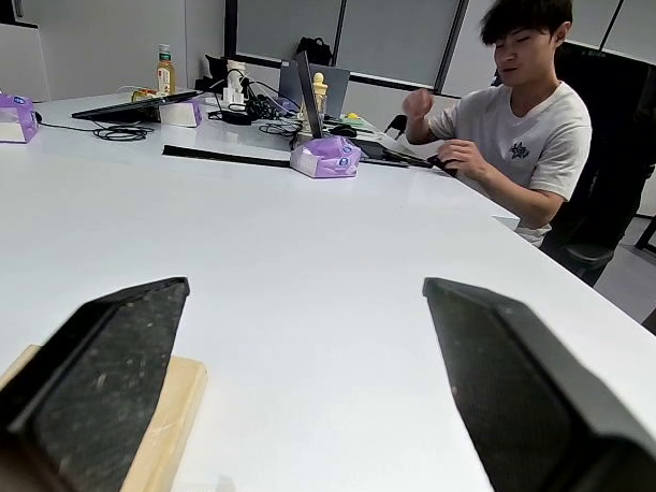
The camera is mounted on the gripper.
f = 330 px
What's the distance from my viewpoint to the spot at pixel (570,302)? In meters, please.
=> 0.356 meters.
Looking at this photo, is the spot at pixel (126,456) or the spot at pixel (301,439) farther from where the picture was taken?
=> The spot at pixel (301,439).
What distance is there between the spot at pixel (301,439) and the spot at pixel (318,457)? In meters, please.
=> 0.012 meters.
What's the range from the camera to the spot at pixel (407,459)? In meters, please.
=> 0.168 meters.
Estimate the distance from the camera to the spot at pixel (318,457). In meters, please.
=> 0.161 meters.
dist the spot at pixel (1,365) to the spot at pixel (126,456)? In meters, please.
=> 0.179 meters.
